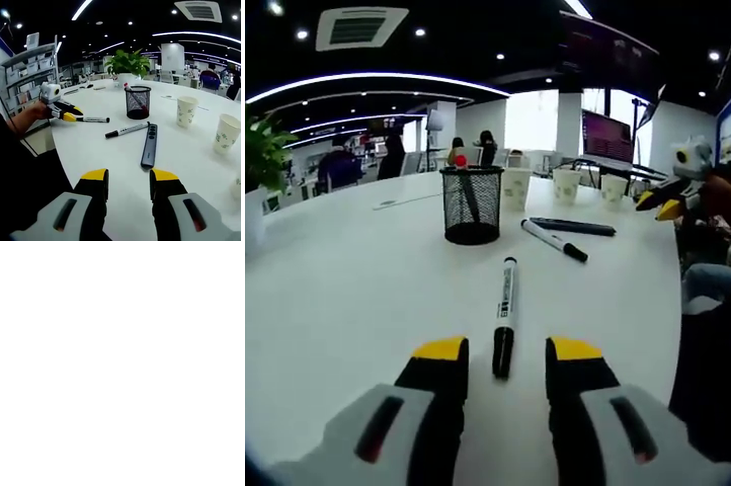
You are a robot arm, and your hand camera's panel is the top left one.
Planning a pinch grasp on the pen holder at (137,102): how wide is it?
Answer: 7.6 cm
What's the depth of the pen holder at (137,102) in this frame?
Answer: 32.8 cm
